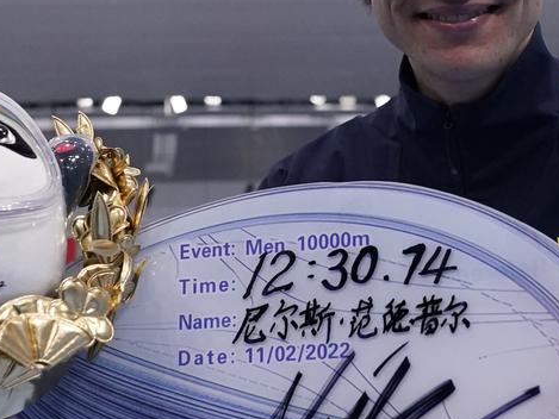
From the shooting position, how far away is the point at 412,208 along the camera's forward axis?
100 cm

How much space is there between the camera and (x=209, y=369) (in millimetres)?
1015

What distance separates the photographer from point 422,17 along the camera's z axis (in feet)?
3.43

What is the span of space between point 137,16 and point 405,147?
12.6m

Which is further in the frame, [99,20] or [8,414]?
[99,20]

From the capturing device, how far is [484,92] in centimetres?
109

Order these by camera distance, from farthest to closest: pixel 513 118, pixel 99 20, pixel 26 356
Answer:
pixel 99 20 > pixel 513 118 > pixel 26 356

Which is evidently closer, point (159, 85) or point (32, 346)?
point (32, 346)

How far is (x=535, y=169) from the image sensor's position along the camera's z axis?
108cm

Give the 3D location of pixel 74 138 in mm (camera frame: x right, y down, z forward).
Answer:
(-164, -57, 1018)

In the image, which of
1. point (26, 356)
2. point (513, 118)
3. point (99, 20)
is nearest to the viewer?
point (26, 356)

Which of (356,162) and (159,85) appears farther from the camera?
(159,85)

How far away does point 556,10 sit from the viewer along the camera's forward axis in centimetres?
1301

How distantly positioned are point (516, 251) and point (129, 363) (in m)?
0.32

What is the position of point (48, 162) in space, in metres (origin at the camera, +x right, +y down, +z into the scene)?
(-0.18, -0.04, 0.99)

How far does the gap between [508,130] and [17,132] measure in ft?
1.36

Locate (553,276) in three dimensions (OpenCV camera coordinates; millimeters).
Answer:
(203, 50, 926)

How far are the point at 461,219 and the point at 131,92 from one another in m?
14.7

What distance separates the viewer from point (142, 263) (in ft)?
3.35

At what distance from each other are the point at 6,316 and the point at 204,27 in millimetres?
13078

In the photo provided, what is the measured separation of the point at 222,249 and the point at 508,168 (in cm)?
26

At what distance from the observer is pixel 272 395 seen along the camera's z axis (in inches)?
39.0

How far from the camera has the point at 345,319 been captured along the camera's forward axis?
990mm
